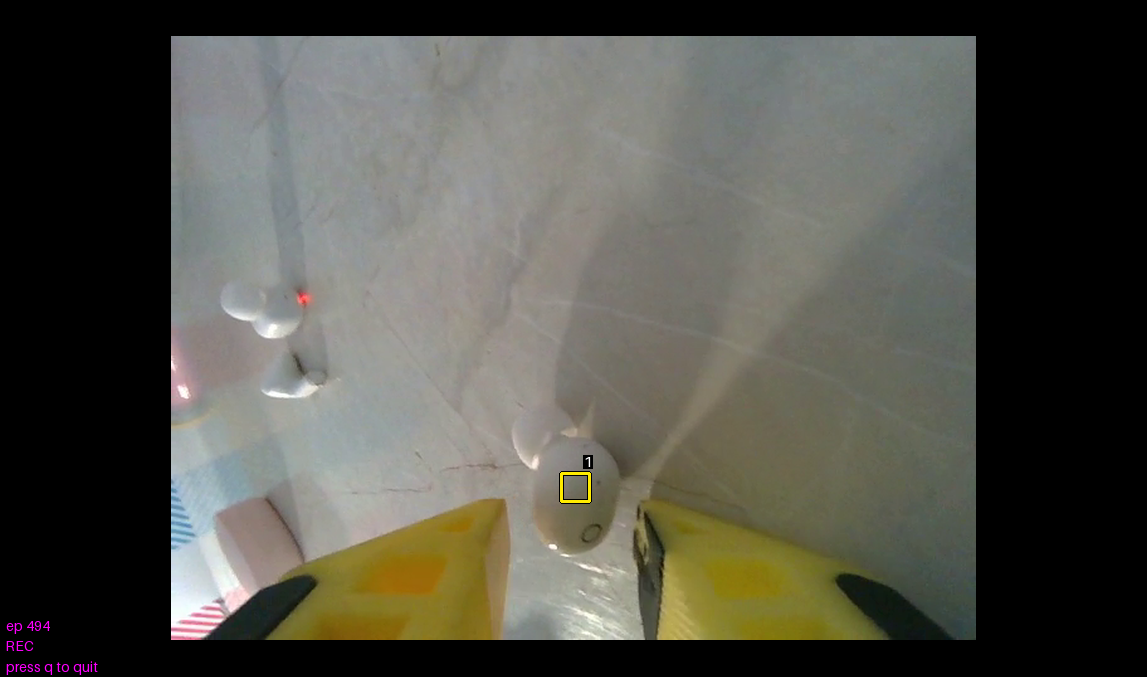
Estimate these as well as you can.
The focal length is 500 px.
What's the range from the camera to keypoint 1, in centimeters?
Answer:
~9cm
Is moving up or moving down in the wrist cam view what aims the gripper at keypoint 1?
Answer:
up
